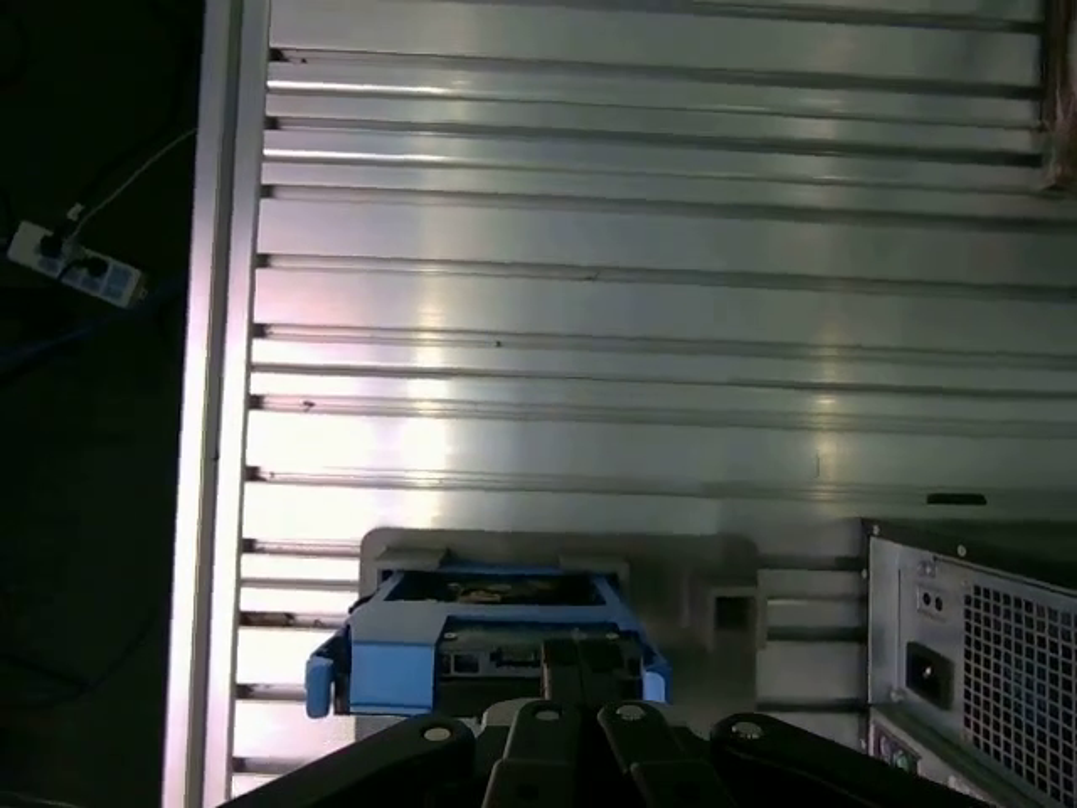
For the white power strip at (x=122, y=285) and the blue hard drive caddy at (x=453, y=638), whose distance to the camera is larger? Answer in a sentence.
Seen from the camera, of the white power strip at (x=122, y=285) and the blue hard drive caddy at (x=453, y=638) the further one is the white power strip.
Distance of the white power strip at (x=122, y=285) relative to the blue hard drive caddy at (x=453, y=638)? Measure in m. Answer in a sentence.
The distance from the blue hard drive caddy at (x=453, y=638) to the white power strip at (x=122, y=285) is 1.218 metres.
